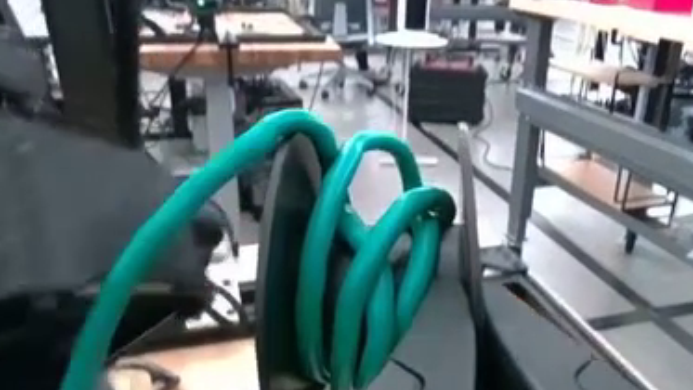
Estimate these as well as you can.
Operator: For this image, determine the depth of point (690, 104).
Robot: ~295 centimeters
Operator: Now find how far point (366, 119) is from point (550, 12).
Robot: ~246 centimeters
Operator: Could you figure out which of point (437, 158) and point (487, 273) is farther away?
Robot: Point (437, 158)
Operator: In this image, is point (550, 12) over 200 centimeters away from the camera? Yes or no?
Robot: No
